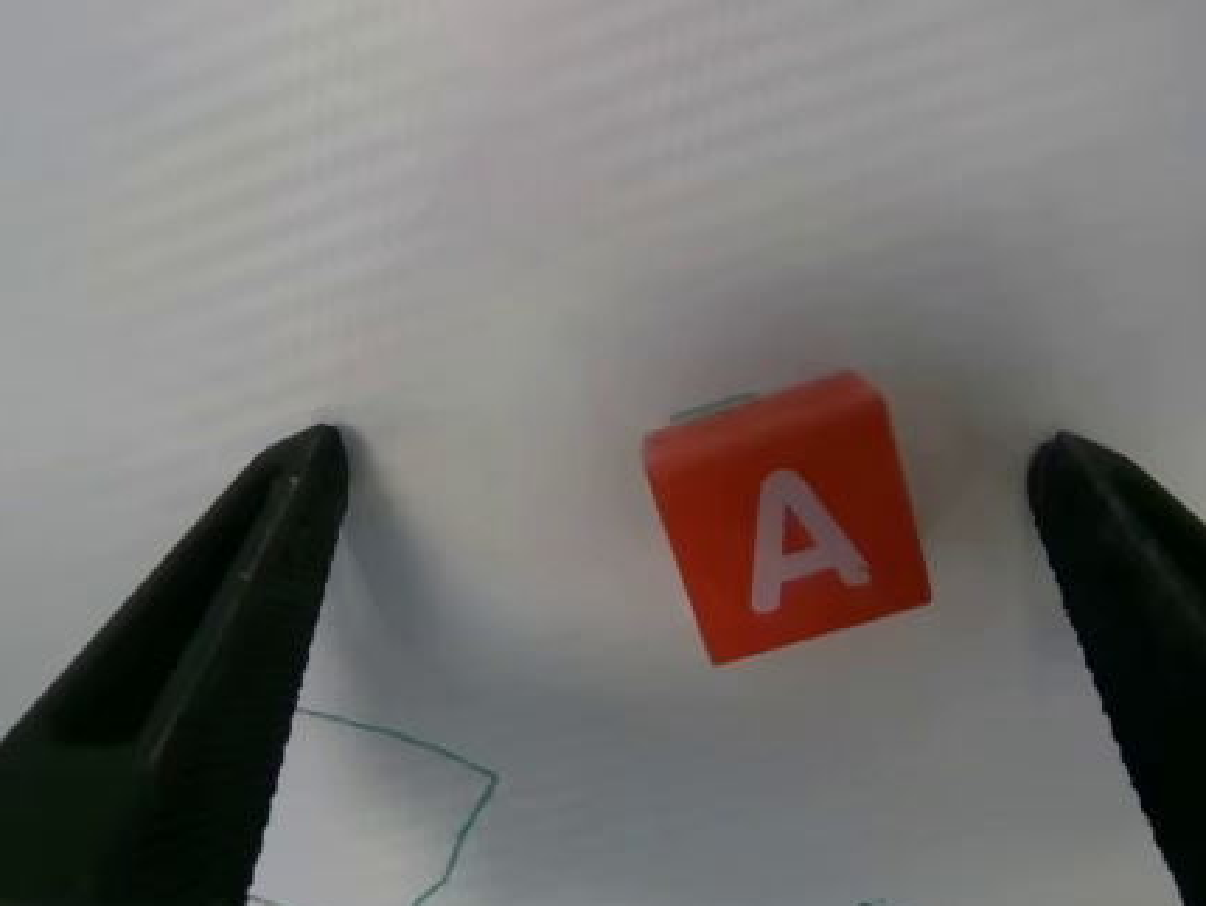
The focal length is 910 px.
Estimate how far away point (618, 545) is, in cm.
12.8
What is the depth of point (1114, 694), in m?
0.100
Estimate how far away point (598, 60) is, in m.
0.107
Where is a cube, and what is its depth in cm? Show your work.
Location: (789, 523)
Edge pixels: (754, 400), (821, 632)
Size in the image = sqrt((821 - 754)^2 + (632 - 400)^2) = 241 px
Real size: about 3.0 cm
Depth = focal length * real size / size in the image = 910 * 3.0 / 241 = 11.3 cm
